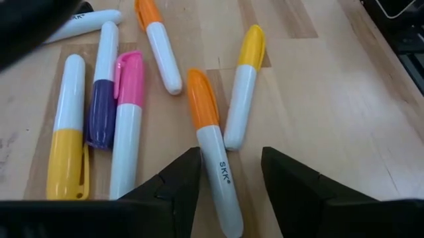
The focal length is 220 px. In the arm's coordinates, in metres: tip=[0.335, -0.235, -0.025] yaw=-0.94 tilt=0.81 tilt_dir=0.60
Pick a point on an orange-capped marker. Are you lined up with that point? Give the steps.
Orange-capped marker: at (211, 145)
Spot straight below the gripper: (233, 158)
Gap right in the image ~ -0.012 m
Gap up in the image ~ 0.001 m
Image right, in the arm's axes = (cos(yaw), sin(yaw)) = (cos(-0.94), sin(-0.94)) = (0.590, -0.808)
Image up, in the arm's axes = (-sin(yaw), cos(yaw)) = (0.808, 0.590)
Move = gap right * image right + gap up * image up = -0.012 * (0.590, -0.808) + 0.001 * (0.808, 0.590) = (-0.006, 0.010) m
Goal = tip + move = (0.335, -0.235) + (-0.006, 0.010) = (0.329, -0.225) m
Length of the move = sqrt((-0.006)**2 + 0.010**2) = 0.012 m
Lined up (within 0.02 m)? 0.012 < 0.02, so yes
